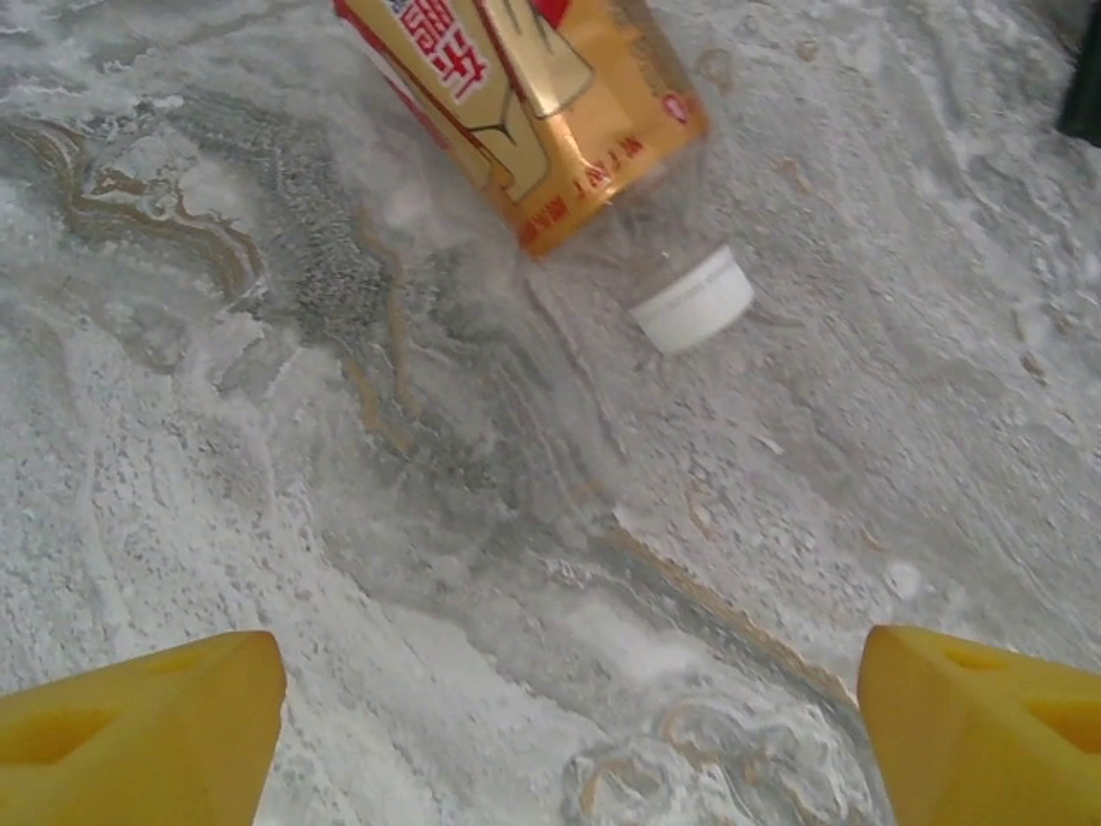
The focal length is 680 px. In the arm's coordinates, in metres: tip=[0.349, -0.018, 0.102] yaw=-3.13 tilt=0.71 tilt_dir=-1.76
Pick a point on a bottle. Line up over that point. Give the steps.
Bottle: pixel (563, 104)
Going straight down, the gripper lands at: (513, 627)
Gap right in the picture ≈ 0.003 m
Gap up in the picture ≈ 0.112 m
Picture right, in the arm's axes = (cos(yaw), sin(yaw)) = (cos(-3.13), sin(-3.13)) = (-1.000, -0.012)
Picture up, in the arm's axes = (-sin(yaw), cos(yaw)) = (0.012, -1.000)
Move = gap right × picture right + gap up × picture up = 0.003 × (-1.000, -0.012) + 0.112 × (0.012, -1.000) = (-0.002, -0.112) m
Target = tip + move = (0.349, -0.018) + (-0.002, -0.112) = (0.347, -0.130) m
Length of the move = √((-0.002)² + (-0.112)²) = 0.112 m
Already lined up (within 0.02 m)? 0.112 ≥ 0.02, so no
